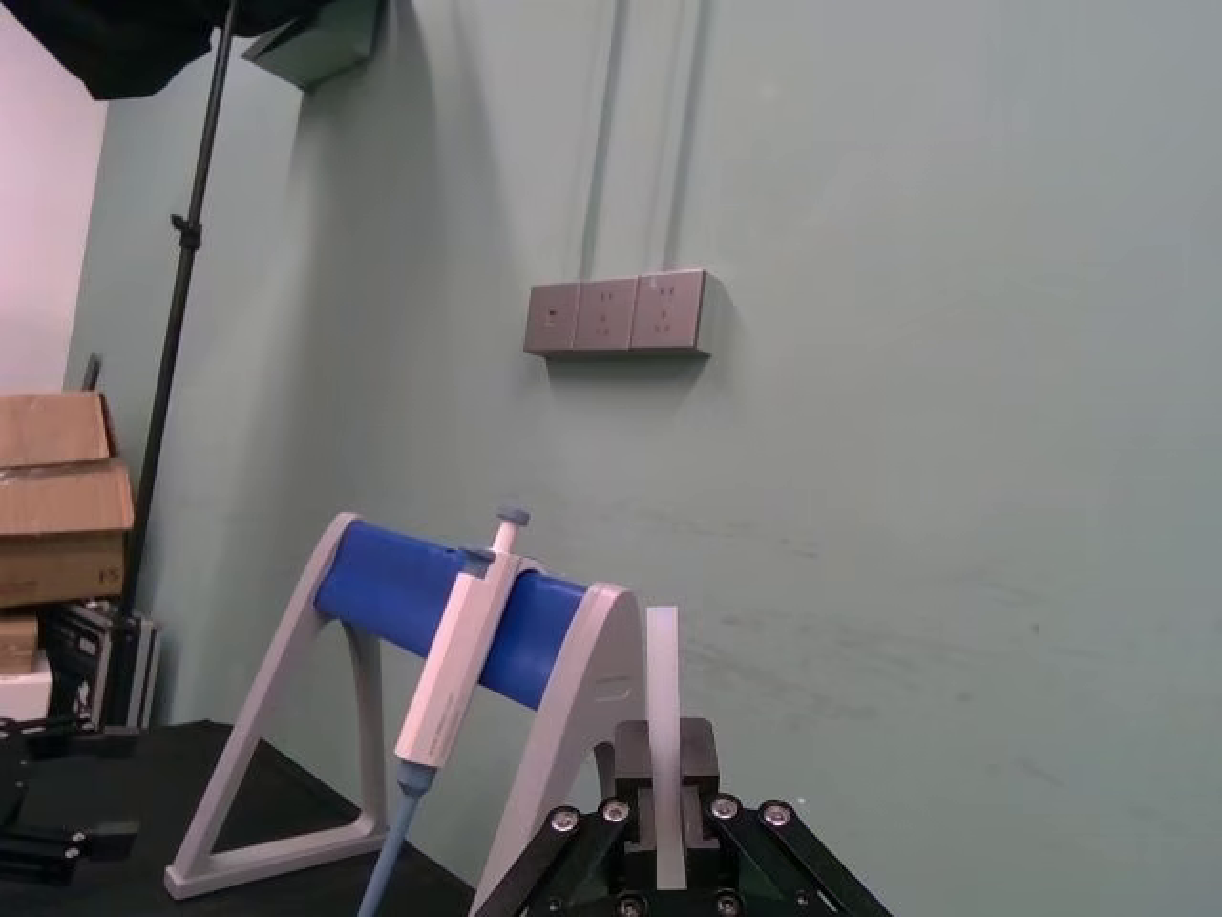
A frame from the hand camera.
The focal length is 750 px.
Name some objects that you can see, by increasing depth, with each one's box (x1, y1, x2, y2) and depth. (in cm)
1. wall power socket: [630, 269, 706, 355]; 83.2 cm
2. wall power socket: [573, 277, 638, 353]; 89.2 cm
3. cardboard box: [0, 653, 53, 722]; 152.1 cm
4. cardboard box: [0, 613, 38, 676]; 154.9 cm
5. cardboard box: [0, 394, 134, 608]; 162.4 cm

